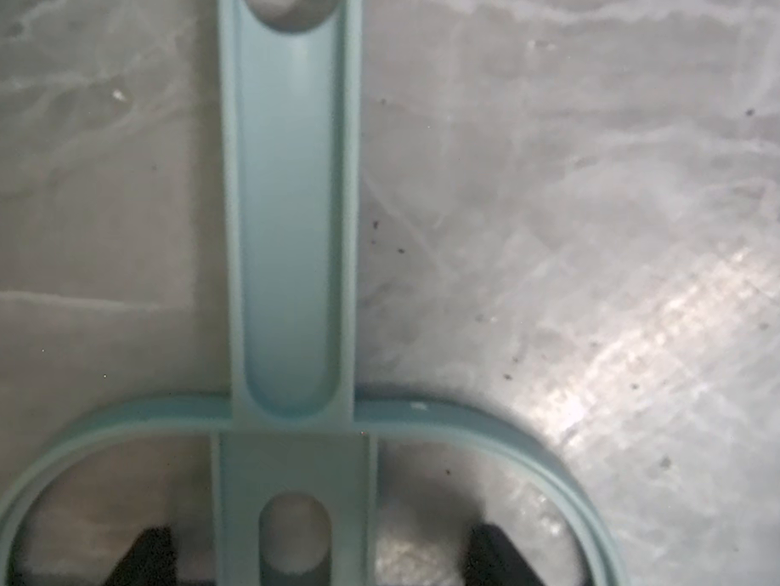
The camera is 8.6 cm above the table.
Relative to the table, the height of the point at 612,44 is 0.0 cm.
